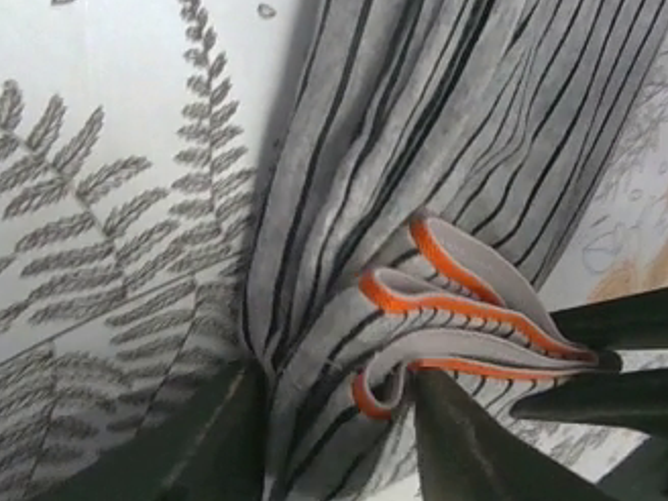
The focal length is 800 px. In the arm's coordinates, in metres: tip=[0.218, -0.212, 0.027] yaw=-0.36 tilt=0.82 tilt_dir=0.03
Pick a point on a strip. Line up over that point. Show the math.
Strip: at (522, 53)
Where the gripper would land: (335, 380)
Offset right in the picture ≈ 0.044 m
Offset up in the picture ≈ 0.053 m
Picture right, in the arm's axes = (cos(yaw), sin(yaw)) = (cos(-0.36), sin(-0.36)) = (0.936, -0.352)
Picture up, in the arm's axes = (-sin(yaw), cos(yaw)) = (0.352, 0.936)
Move = offset right × picture right + offset up × picture up = 0.044 × (0.936, -0.352) + 0.053 × (0.352, 0.936) = (0.060, 0.034) m
New position = tip + move = (0.218, -0.212) + (0.060, 0.034) = (0.278, -0.178) m
Distance to move = √(0.060² + 0.034²) = 0.069 m
Lined up before moving (within 0.02 m)? 0.069 ≥ 0.02, so no
